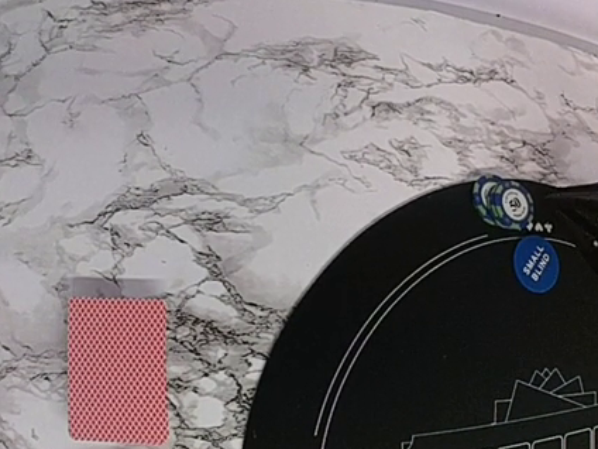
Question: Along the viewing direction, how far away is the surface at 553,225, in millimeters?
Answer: 375 mm.

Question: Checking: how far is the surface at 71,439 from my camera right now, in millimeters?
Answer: 267 mm.

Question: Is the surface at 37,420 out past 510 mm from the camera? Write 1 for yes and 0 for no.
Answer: 0

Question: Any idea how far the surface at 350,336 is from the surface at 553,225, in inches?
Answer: 8.3 in.

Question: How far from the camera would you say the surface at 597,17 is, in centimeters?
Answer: 43.7 cm.

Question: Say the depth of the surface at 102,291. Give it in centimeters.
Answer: 29.8 cm.

